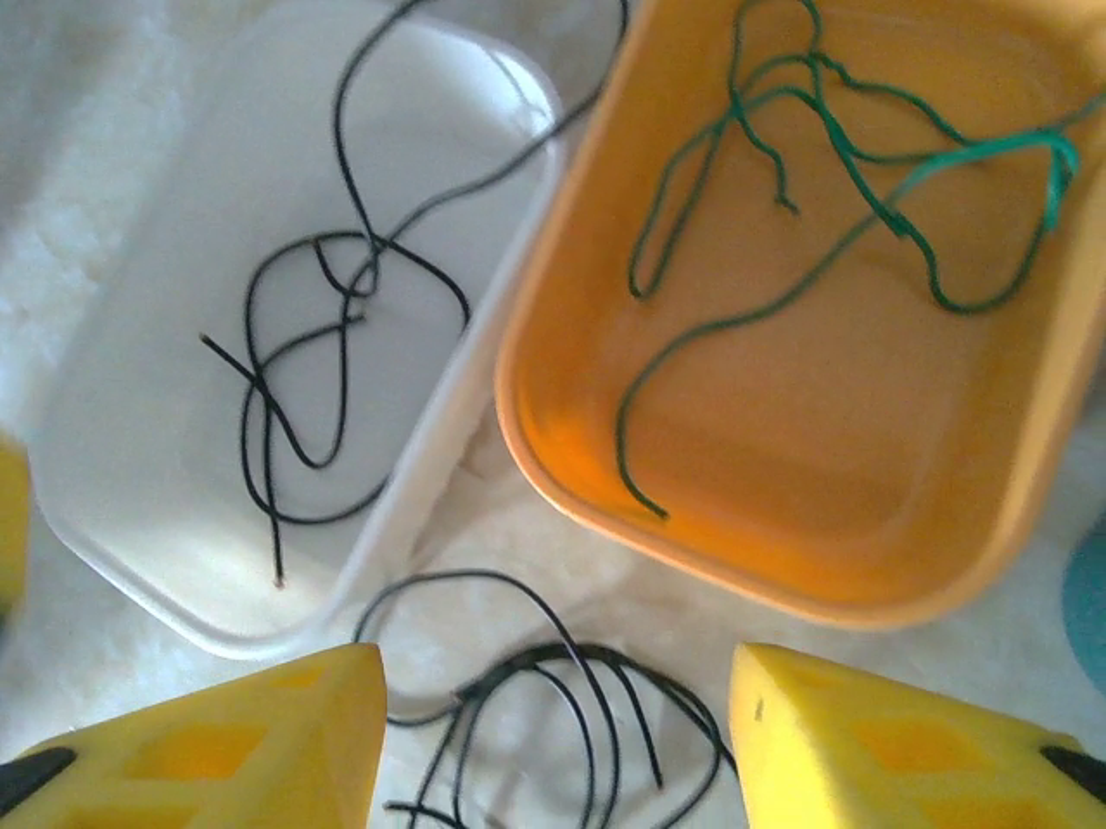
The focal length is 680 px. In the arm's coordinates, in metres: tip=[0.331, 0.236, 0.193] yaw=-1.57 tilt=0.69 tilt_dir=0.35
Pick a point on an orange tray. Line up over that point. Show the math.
Orange tray: at (813, 501)
Spot straight below the gripper: (679, 596)
Gap right in the picture ~ 0.051 m
Gap up in the picture ~ 0.035 m
Picture right, in the arm's axes = (cos(yaw), sin(yaw)) = (cos(-1.57), sin(-1.57)) = (0.001, -1.000)
Picture up, in the arm's axes = (-sin(yaw), cos(yaw)) = (1.000, 0.001)
Move = gap right * picture right + gap up * picture up = 0.051 * (0.001, -1.000) + 0.035 * (1.000, 0.001) = (0.035, -0.051) m
New position = tip + move = (0.331, 0.236) + (0.035, -0.051) = (0.366, 0.185) m
Length of the move = sqrt(0.035**2 + (-0.051)**2) = 0.062 m
Lined up already (within 0.02 m)? 0.062 >= 0.02, so no
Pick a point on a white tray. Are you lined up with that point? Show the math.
White tray: at (441, 453)
Spot straight below the gripper: (679, 596)
Gap right in the picture ~ -0.081 m
Gap up in the picture ~ 0.053 m
Picture right, in the arm's axes = (cos(yaw), sin(yaw)) = (cos(-1.57), sin(-1.57)) = (0.001, -1.000)
Picture up, in the arm's axes = (-sin(yaw), cos(yaw)) = (1.000, 0.001)
Move = gap right * picture right + gap up * picture up = -0.081 * (0.001, -1.000) + 0.053 * (1.000, 0.001) = (0.053, 0.081) m
New position = tip + move = (0.331, 0.236) + (0.053, 0.081) = (0.384, 0.317) m
Length of the move = sqrt(0.053**2 + 0.081**2) = 0.097 m
Lined up (within 0.02 m)? 0.097 >= 0.02, so no
